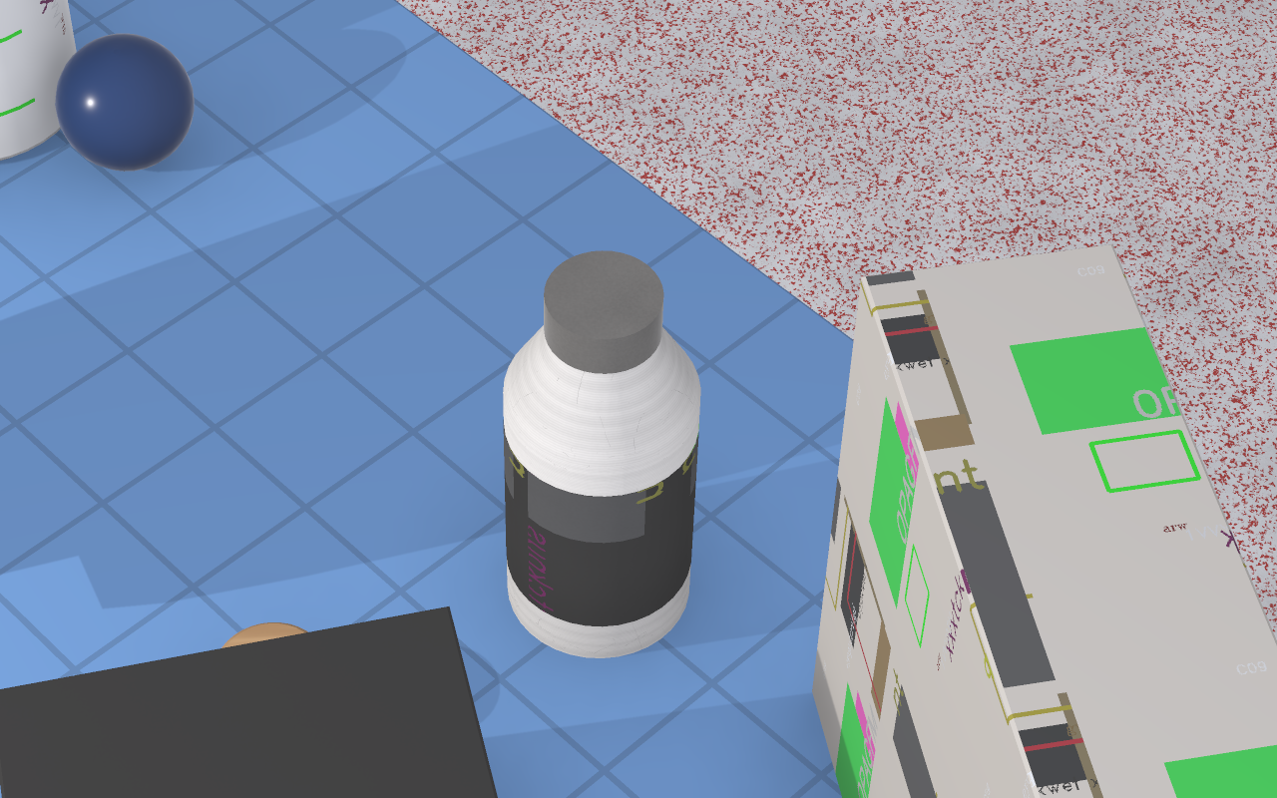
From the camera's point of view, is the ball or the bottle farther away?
The ball
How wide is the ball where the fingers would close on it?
Around 4.2 centimeters
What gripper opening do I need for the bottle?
Around 5.0 centimeters
